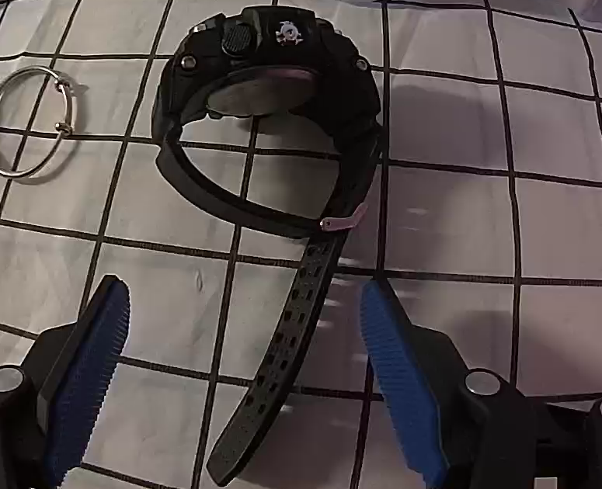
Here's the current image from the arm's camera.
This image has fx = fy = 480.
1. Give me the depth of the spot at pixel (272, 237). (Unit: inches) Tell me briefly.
Estimated at 6.1 inches.
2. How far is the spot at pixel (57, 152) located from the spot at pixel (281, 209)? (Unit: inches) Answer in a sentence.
My estimate is 3.5 inches.
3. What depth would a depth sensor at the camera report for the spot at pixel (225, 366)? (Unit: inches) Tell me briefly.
Close to 5.6 inches.
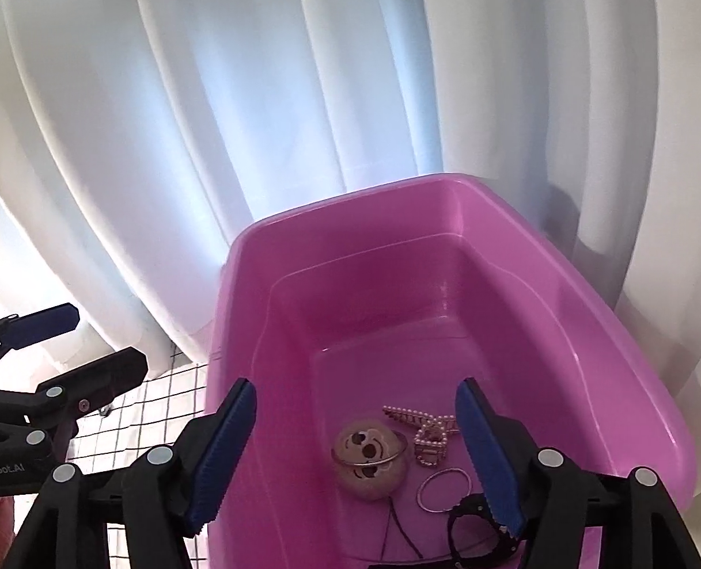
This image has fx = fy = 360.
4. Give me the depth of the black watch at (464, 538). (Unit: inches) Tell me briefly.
Estimated at 9.6 inches.
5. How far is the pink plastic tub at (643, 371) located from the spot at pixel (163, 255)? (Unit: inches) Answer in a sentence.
My estimate is 17.5 inches.
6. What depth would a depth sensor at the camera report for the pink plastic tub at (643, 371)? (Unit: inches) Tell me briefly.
Close to 5.8 inches.
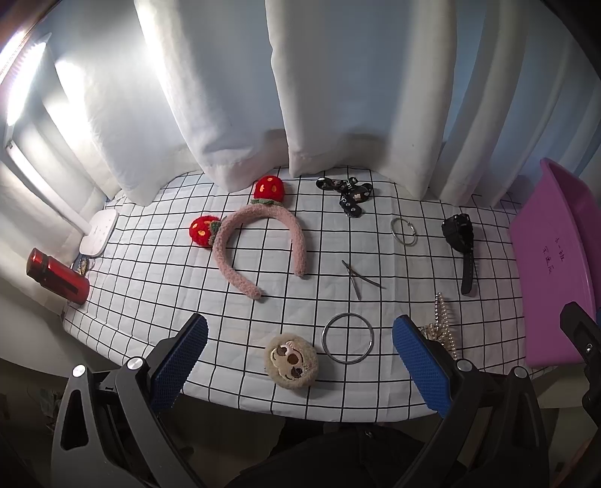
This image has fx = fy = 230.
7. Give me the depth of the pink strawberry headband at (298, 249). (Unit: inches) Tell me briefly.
Estimated at 13.5 inches.
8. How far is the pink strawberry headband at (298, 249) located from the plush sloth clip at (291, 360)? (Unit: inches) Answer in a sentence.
My estimate is 6.3 inches.
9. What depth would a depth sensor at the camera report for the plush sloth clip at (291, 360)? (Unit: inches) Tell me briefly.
Close to 10.0 inches.
